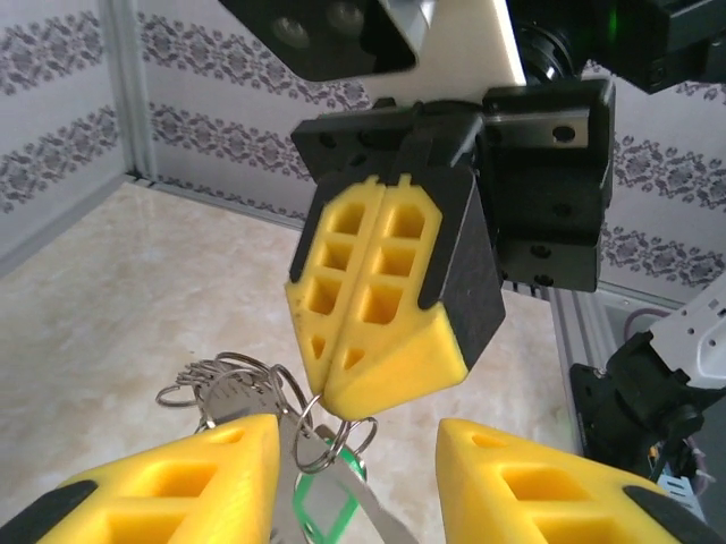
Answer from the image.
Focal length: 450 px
Given pixel 369,368 and pixel 137,213, the farther one from the lens is pixel 137,213.
From the camera's viewpoint, the farther of pixel 155,176 and pixel 652,96 is pixel 155,176.
The camera's distance to pixel 455,149 comes out to 120 millimetres.
From where the picture was taken, pixel 492,364 is about 569 millimetres away.
Along the camera's viewing axis, pixel 258,68 is 660 millimetres out.
